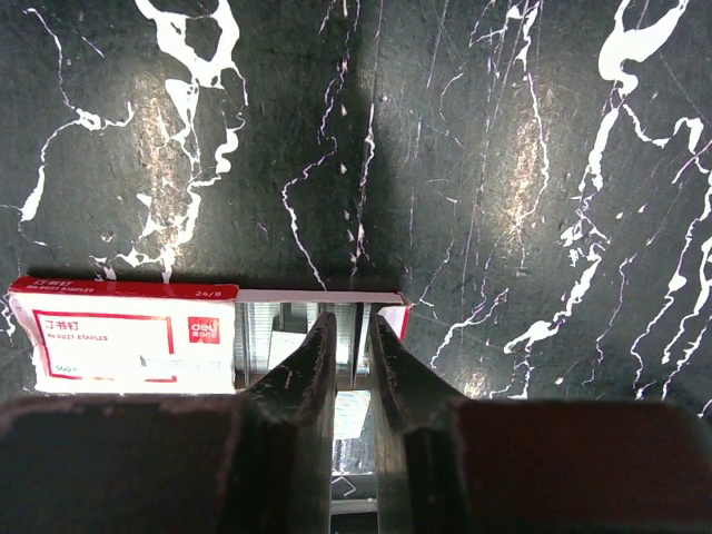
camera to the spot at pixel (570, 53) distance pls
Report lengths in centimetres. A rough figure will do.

It's roughly 13 centimetres from the lens.

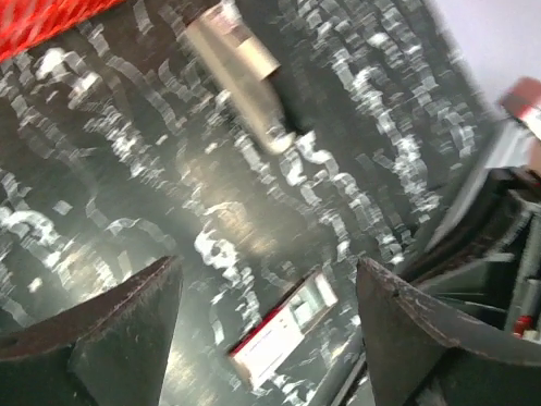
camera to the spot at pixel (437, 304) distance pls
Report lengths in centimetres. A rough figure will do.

It's roughly 10 centimetres from the lens.

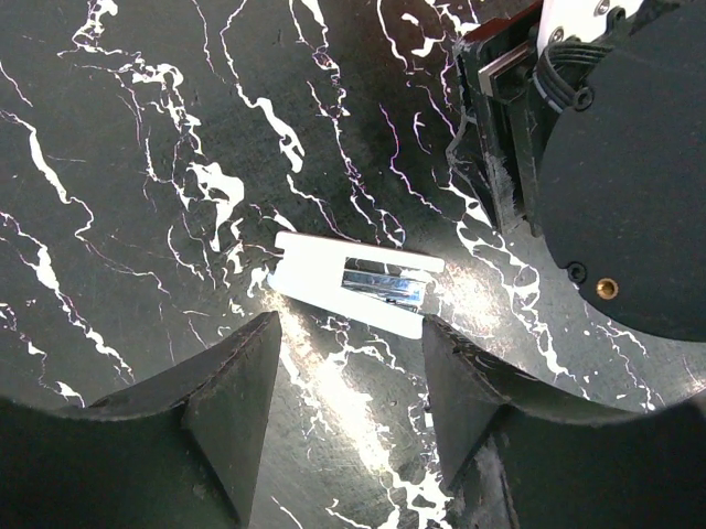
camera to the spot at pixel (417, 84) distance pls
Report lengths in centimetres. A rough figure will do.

It's roughly 28 centimetres from the lens.

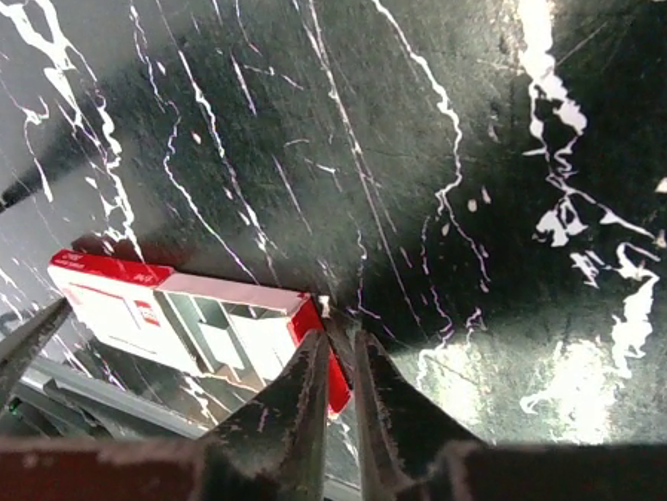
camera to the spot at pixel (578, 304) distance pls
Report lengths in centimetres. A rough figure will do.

It's roughly 10 centimetres from the lens.

